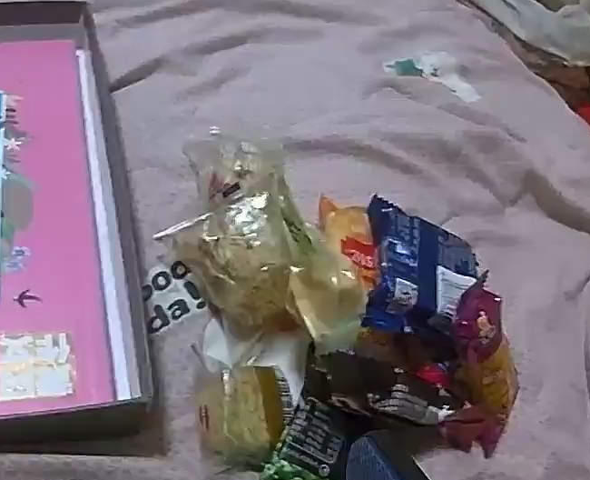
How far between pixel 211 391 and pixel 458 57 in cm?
42.7

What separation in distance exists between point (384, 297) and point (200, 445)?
97 millimetres

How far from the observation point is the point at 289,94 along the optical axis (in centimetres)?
38.5

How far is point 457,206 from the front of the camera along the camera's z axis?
0.36m

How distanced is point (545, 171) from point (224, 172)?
26.4cm

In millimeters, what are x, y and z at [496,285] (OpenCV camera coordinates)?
(125, 25, 326)

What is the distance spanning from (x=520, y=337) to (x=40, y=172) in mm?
279

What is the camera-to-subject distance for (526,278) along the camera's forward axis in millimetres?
338

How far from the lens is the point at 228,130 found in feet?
1.11

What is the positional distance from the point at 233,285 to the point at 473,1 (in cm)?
143.2

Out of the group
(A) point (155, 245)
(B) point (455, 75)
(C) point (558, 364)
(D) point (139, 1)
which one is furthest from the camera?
(B) point (455, 75)

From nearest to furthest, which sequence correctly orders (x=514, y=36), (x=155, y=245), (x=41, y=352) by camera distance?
(x=41, y=352) → (x=155, y=245) → (x=514, y=36)

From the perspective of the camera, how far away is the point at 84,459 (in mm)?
179

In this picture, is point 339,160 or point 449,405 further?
point 339,160

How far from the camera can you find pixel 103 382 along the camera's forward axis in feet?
0.69

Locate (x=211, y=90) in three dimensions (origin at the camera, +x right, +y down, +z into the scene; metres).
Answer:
(-0.053, -0.101, 0.367)

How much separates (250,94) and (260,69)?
0.04 meters

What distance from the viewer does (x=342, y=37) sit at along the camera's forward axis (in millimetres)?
475

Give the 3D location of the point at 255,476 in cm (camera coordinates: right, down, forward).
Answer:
(-1.2, 9.1, 20.4)

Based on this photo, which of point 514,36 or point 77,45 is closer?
point 77,45

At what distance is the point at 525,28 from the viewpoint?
4.275 feet

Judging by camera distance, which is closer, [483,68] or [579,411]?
[579,411]

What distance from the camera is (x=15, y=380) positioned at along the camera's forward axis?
0.645 feet
